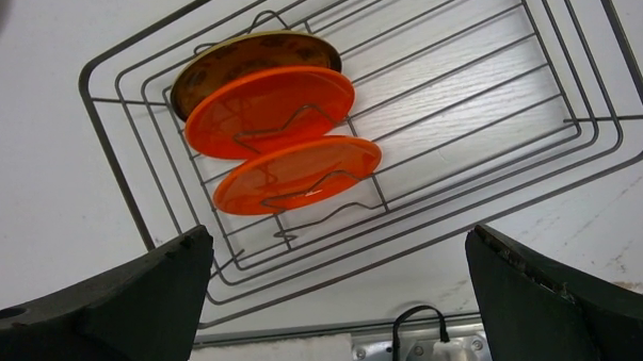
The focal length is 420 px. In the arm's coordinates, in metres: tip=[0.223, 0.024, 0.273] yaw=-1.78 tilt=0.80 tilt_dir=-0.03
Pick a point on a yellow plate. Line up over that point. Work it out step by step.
Yellow plate: at (248, 53)
Spot straight below the gripper: (390, 174)
Offset right in the picture ≈ -0.104 m
Offset up in the picture ≈ 0.105 m
Picture right, in the arm's axes = (cos(yaw), sin(yaw)) = (cos(-1.78), sin(-1.78)) = (-0.208, -0.978)
Picture up, in the arm's axes = (-sin(yaw), cos(yaw)) = (0.978, -0.208)
Move = offset right × picture right + offset up × picture up = -0.104 × (-0.208, -0.978) + 0.105 × (0.978, -0.208) = (0.124, 0.080) m
Target = tip + move = (0.223, 0.024) + (0.124, 0.080) = (0.347, 0.104) m
Length of the move = √(0.124² + 0.080²) = 0.148 m
Lined up before the move (within 0.02 m)? 0.148 ≥ 0.02, so no
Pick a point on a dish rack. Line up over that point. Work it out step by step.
Dish rack: at (471, 37)
Spot straight below the gripper: (390, 174)
Offset right in the picture ≈ 0.080 m
Offset up in the picture ≈ 0.134 m
Picture right, in the arm's axes = (cos(yaw), sin(yaw)) = (cos(-1.78), sin(-1.78)) = (-0.208, -0.978)
Picture up, in the arm's axes = (-sin(yaw), cos(yaw)) = (0.978, -0.208)
Move = offset right × picture right + offset up × picture up = 0.080 × (-0.208, -0.978) + 0.134 × (0.978, -0.208) = (0.114, -0.106) m
Target = tip + move = (0.223, 0.024) + (0.114, -0.106) = (0.337, -0.082) m
Length of the move = √(0.114² + (-0.106)²) = 0.156 m
Lined up before the move (within 0.02 m)? 0.156 ≥ 0.02, so no
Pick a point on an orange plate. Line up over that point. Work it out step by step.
Orange plate: at (287, 176)
Spot straight below the gripper: (390, 174)
Offset right in the picture ≈ -0.075 m
Offset up in the picture ≈ 0.007 m
Picture right, in the arm's axes = (cos(yaw), sin(yaw)) = (cos(-1.78), sin(-1.78)) = (-0.208, -0.978)
Picture up, in the arm's axes = (-sin(yaw), cos(yaw)) = (0.978, -0.208)
Move = offset right × picture right + offset up × picture up = -0.075 × (-0.208, -0.978) + 0.007 × (0.978, -0.208) = (0.022, 0.072) m
Target = tip + move = (0.223, 0.024) + (0.022, 0.072) = (0.245, 0.096) m
Length of the move = √(0.022² + 0.072²) = 0.075 m
Lined up before the move (within 0.02 m)? 0.075 ≥ 0.02, so no
